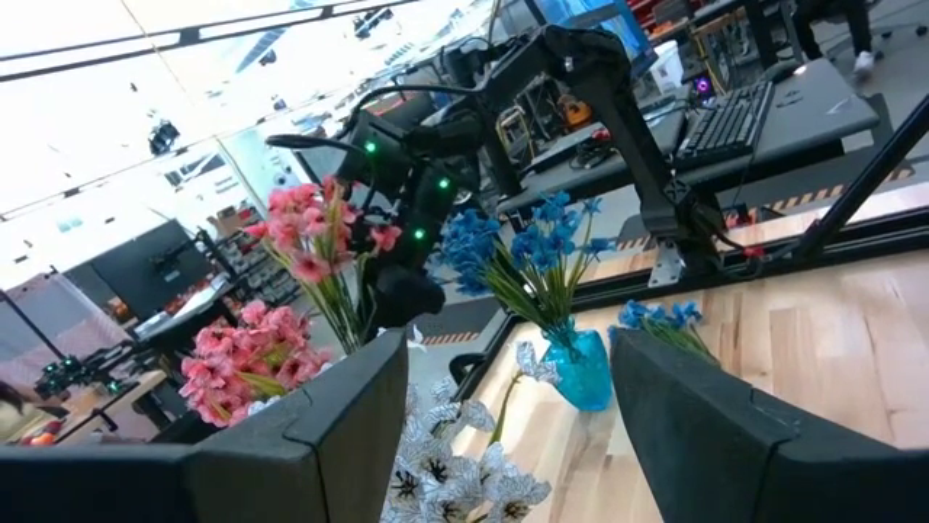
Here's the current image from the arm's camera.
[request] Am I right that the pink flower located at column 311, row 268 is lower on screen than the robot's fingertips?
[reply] no
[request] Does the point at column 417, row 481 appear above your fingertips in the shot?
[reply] no
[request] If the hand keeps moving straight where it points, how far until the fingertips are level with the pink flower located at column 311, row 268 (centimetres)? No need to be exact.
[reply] 29 centimetres
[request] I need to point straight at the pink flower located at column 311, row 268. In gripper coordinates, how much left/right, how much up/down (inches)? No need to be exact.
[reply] left: 6 inches, down: 3 inches
